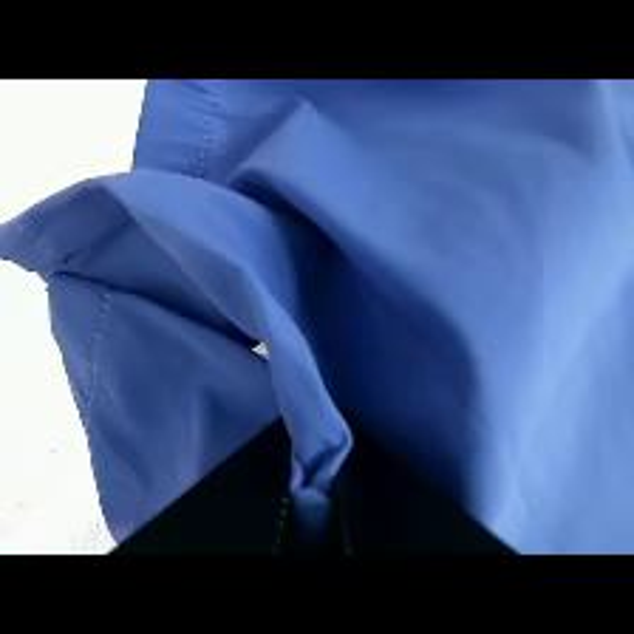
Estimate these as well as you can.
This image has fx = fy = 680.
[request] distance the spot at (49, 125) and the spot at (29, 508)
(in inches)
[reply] Roughly 4.6 inches.
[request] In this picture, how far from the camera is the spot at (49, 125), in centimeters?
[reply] Roughly 18.5 centimeters.
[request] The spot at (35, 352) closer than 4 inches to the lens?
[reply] No.
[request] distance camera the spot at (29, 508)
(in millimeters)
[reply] Roughly 212 millimeters.
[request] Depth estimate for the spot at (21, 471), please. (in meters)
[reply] Roughly 0.208 meters.
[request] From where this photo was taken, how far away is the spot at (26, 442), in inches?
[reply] Roughly 8.1 inches.
